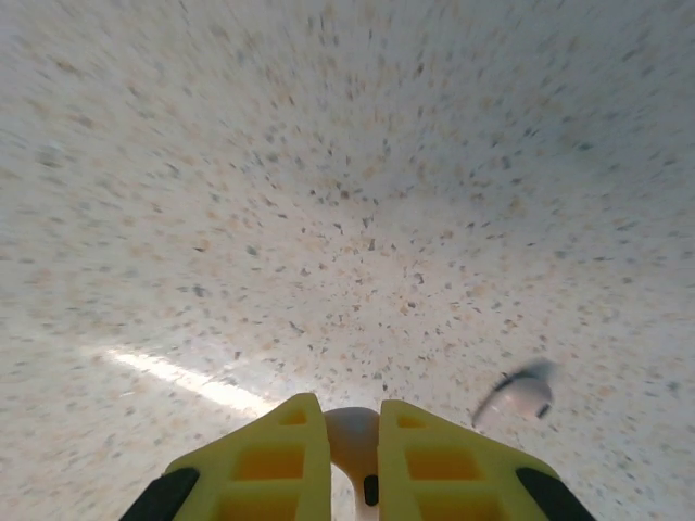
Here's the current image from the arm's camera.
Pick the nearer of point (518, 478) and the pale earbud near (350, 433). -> point (518, 478)
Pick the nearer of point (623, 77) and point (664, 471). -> point (623, 77)
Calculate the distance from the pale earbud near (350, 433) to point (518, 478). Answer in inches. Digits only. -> 1.4
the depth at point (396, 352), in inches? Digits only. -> 6.5
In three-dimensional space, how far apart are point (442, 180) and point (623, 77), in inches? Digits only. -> 2.8
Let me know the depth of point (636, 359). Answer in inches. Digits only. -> 6.5
